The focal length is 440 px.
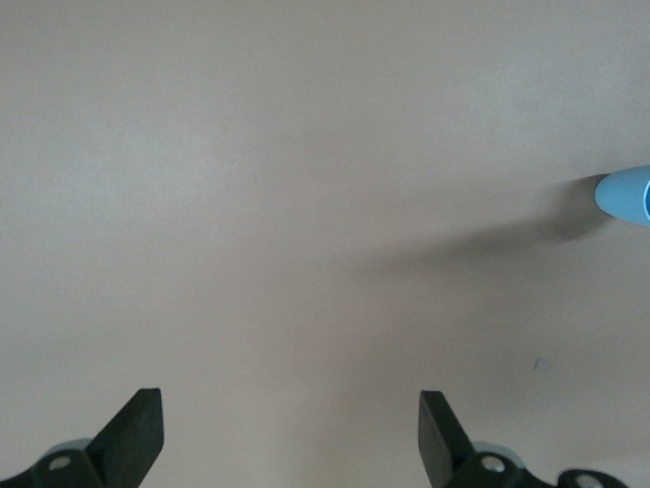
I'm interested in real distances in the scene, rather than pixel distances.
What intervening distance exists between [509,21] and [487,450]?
585mm

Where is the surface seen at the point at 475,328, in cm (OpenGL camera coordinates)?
(21.3, -11.9, -61.6)

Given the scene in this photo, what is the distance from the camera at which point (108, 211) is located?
56.8 centimetres

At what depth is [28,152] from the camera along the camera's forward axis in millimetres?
551

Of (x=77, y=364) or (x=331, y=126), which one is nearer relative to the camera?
(x=331, y=126)

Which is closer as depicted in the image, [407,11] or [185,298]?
[407,11]

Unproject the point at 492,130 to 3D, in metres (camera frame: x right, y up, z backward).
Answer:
(0.217, 0.147, -0.570)

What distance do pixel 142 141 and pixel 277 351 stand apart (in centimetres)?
33.2

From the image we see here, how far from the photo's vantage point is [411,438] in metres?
0.642

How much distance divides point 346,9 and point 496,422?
60.5 cm

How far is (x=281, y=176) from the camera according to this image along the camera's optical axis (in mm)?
569

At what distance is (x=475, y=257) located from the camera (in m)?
0.598

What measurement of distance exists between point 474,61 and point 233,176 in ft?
1.113

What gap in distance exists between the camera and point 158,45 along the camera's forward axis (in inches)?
21.12

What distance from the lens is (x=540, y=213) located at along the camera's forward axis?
0.591 meters

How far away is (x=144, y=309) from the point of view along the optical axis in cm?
59.2

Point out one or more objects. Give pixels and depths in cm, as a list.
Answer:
- blue cup (639, 195): 49.4 cm
